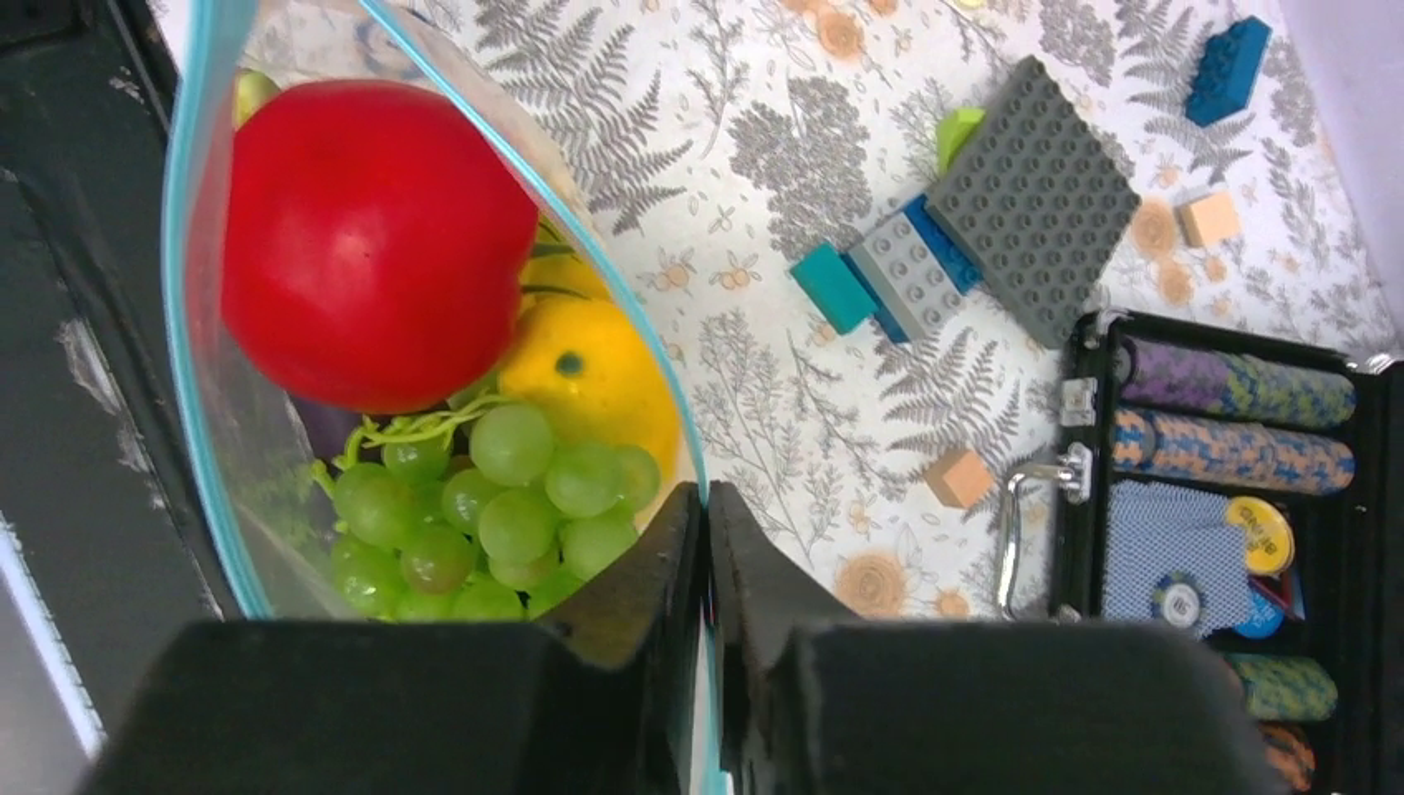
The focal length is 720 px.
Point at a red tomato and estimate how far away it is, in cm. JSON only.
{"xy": [383, 211], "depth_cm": 14.1}
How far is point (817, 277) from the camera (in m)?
0.407
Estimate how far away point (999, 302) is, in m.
0.450
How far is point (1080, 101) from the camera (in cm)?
47.3
